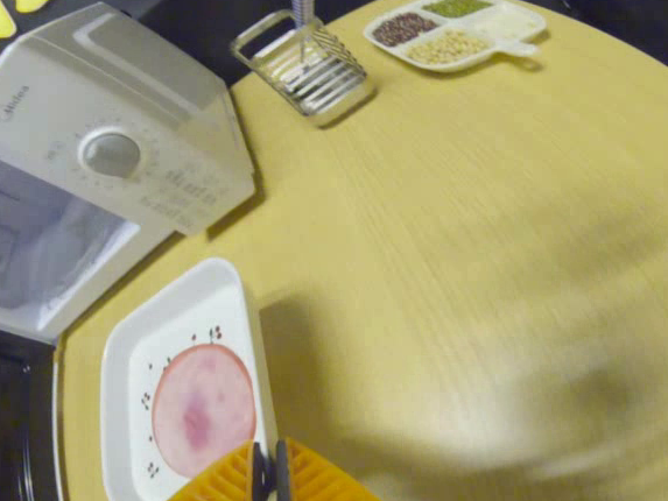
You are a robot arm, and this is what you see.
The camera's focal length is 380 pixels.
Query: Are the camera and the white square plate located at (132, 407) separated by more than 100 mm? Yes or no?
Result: yes
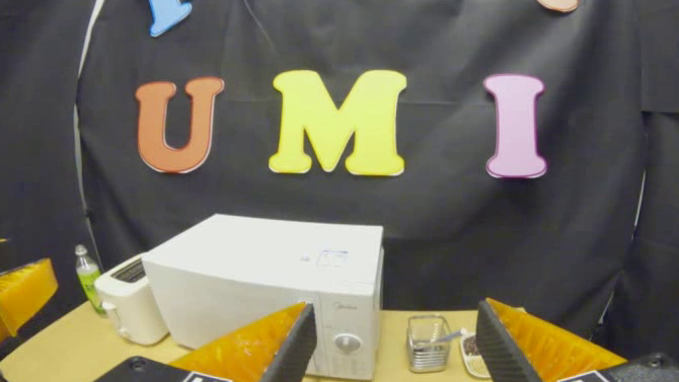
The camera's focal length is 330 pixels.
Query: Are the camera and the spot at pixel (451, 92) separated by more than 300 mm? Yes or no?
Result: yes
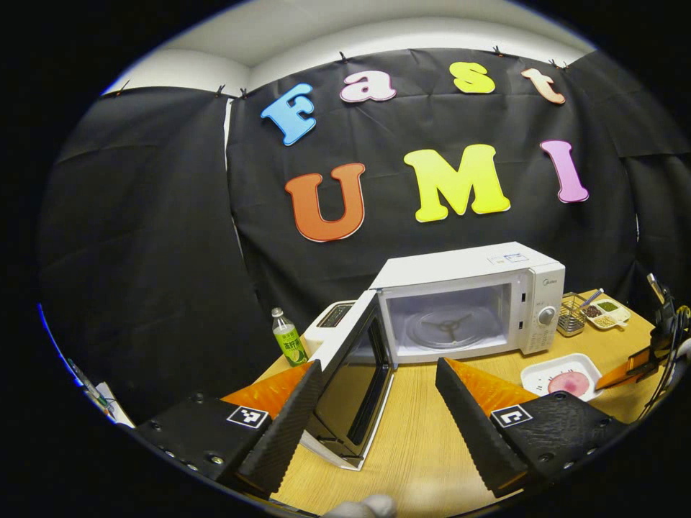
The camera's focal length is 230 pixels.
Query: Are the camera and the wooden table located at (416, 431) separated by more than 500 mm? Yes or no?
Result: no
